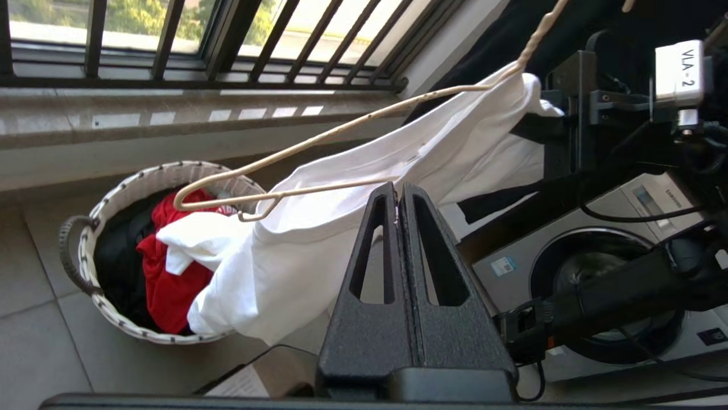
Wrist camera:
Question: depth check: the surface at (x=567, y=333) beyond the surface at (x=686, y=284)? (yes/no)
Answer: Yes.

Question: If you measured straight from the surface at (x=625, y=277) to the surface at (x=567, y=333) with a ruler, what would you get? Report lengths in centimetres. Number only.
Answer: 12.6

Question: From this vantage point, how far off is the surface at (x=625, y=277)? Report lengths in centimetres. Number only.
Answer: 56.2

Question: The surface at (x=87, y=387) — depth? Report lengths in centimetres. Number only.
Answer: 78.6

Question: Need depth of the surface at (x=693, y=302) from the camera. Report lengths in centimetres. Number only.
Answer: 50.8

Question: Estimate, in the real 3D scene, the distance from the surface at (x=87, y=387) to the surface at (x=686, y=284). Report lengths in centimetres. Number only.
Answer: 110.6

